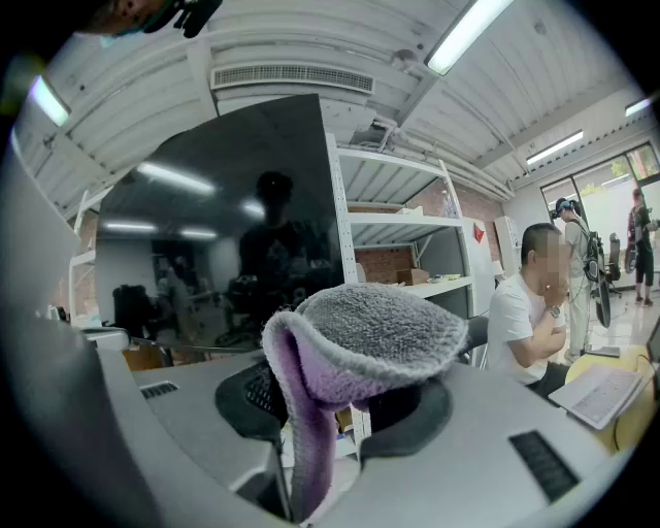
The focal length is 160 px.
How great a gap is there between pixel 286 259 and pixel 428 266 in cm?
140.5

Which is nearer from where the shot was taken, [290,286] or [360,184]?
[290,286]

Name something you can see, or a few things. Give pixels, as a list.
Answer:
- purple underside [314, 421]

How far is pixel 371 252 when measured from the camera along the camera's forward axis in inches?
54.94

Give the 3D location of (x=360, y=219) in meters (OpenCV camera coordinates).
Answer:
(0.122, -0.222, 0.726)

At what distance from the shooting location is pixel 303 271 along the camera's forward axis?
12.03 inches

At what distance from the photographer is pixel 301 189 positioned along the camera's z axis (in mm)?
312

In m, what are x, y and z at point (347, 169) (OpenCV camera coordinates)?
(0.078, -0.623, 0.919)

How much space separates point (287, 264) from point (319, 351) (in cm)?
25.7

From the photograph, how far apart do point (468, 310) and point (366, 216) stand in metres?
1.103

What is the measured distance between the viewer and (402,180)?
1.077m

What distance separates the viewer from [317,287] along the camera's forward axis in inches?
12.14

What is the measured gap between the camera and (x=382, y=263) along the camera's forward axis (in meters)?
1.407

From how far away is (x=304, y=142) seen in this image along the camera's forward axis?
31.7cm

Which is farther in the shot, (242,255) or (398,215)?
(398,215)

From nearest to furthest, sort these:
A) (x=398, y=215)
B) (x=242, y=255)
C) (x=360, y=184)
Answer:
(x=242, y=255) < (x=398, y=215) < (x=360, y=184)

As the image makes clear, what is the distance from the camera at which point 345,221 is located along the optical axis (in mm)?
708

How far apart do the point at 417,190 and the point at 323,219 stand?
1308 mm
